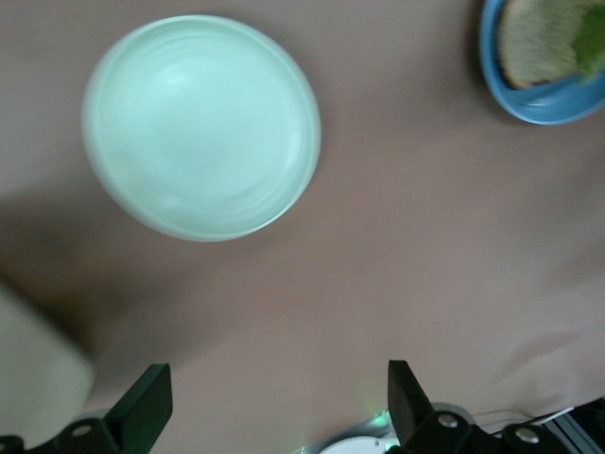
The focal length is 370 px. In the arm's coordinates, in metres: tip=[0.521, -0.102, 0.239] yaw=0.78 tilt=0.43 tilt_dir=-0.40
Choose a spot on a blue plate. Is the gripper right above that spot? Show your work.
Blue plate: pixel (539, 104)
Spot straight below the gripper: (253, 185)
Gap right in the image ≈ 0.309 m
Gap up in the image ≈ 0.066 m
Image right, in the arm's axes = (cos(yaw), sin(yaw)) = (cos(0.78), sin(0.78)) = (0.711, 0.703)
Image up, in the arm's axes = (-sin(yaw), cos(yaw)) = (-0.703, 0.711)
Move = gap right × image right + gap up × image up = 0.309 × (0.711, 0.703) + 0.066 × (-0.703, 0.711) = (0.173, 0.264) m
Goal = tip + move = (0.521, -0.102) + (0.173, 0.264) = (0.694, 0.162) m
Length of the move = √(0.173² + 0.264²) = 0.316 m
Lined up (within 0.02 m)? 0.316 ≥ 0.02, so no
